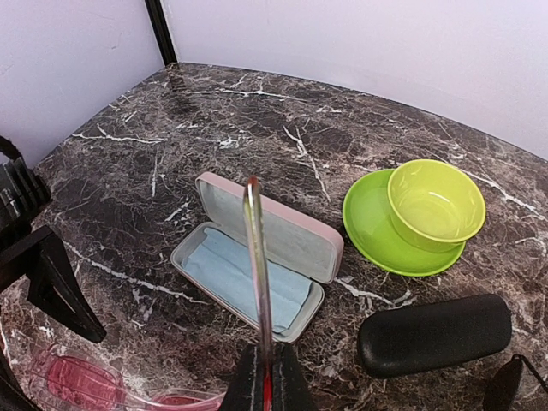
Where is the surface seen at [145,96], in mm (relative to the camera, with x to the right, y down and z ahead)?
(-281, -255, 612)

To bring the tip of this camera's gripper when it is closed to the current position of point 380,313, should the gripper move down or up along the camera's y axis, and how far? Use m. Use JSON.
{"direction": "down", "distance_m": 0.042}

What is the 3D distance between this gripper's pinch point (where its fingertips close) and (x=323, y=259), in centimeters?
15.9

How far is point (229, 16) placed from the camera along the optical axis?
0.57 m

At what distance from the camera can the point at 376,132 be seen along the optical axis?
0.43 m

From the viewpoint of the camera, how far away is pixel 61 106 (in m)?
0.55

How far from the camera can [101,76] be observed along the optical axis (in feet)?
2.02

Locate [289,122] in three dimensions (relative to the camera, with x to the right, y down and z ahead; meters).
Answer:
(0.039, -0.136, 0.468)

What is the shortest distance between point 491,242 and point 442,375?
0.18 m

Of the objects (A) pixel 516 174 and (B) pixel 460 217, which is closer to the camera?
(B) pixel 460 217

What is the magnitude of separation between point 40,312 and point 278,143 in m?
0.42

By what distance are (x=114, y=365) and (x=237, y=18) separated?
678mm

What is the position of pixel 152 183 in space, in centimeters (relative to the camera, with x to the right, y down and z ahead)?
(-16.7, -3.3, 41.2)

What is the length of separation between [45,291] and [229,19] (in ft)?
2.12

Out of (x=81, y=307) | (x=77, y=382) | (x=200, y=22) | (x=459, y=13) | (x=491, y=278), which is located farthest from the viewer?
(x=200, y=22)

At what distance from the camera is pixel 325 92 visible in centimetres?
52.4

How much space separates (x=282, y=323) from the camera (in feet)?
0.85

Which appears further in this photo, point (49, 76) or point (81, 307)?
point (49, 76)

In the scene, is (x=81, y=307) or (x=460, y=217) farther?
(x=460, y=217)

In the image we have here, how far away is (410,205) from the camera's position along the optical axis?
0.31 m

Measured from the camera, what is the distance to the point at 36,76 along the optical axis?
0.47 metres

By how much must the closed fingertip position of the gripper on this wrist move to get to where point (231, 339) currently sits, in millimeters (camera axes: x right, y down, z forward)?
(-33, 75, 166)

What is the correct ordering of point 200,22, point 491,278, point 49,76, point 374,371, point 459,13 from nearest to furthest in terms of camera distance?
point 374,371 < point 491,278 < point 459,13 < point 49,76 < point 200,22

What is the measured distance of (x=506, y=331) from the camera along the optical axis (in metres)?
0.19

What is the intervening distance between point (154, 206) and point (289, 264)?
20.9 cm

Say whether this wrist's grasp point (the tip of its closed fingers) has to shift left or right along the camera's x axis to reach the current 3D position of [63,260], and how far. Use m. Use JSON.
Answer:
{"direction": "left", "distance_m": 0.140}

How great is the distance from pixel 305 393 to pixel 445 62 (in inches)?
21.13
